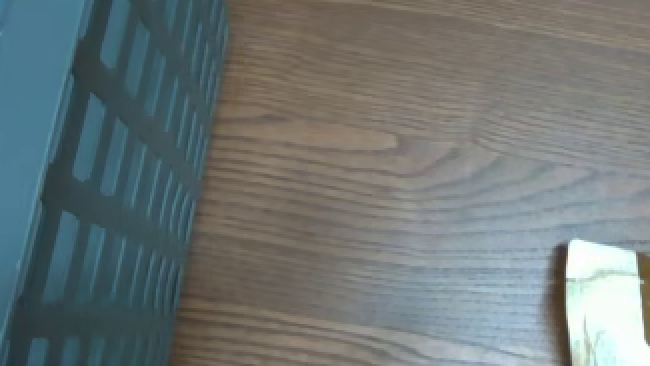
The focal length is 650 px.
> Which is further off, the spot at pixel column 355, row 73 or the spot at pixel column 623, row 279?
spot at pixel column 355, row 73
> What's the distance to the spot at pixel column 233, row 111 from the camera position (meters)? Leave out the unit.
0.427
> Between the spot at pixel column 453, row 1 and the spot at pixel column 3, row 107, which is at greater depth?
spot at pixel column 453, row 1
